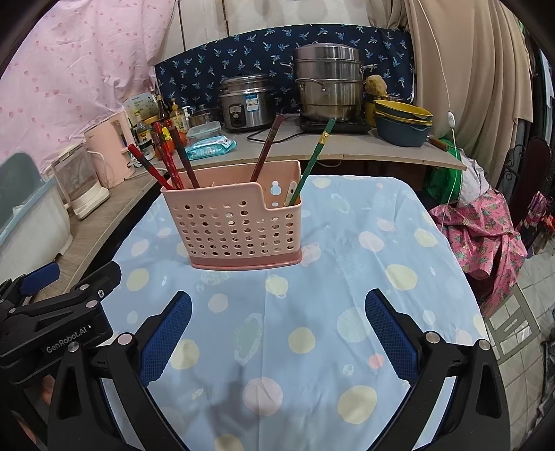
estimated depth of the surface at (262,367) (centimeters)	21.6
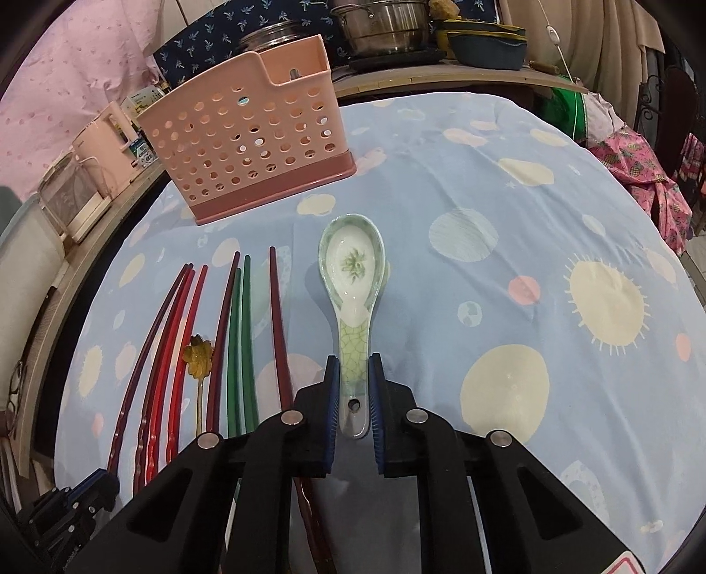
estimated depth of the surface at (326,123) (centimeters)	20.3
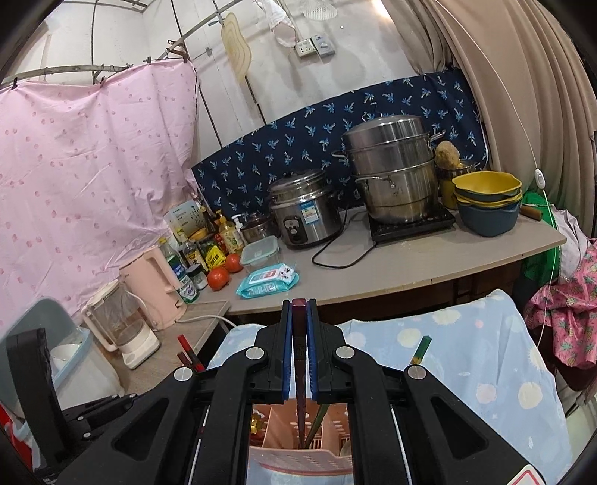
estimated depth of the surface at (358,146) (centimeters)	61.5
